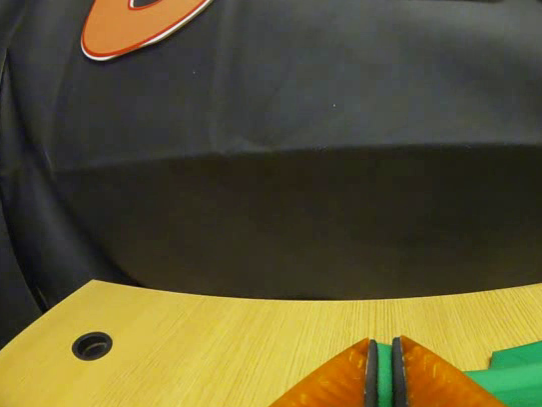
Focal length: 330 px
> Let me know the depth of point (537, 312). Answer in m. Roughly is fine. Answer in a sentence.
Point (537, 312) sits about 0.20 metres away.
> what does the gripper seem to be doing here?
gripping a green object
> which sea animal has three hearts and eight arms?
an octopus
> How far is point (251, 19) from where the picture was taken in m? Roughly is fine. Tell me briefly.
0.26 metres or so.
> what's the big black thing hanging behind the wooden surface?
it looks like a black sheet or cover draped as a backdrop.
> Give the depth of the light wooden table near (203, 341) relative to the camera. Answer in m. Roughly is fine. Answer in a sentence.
It's about 0.27 metres away.
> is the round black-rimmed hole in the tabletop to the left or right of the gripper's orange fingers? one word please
left
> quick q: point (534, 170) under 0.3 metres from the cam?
yes
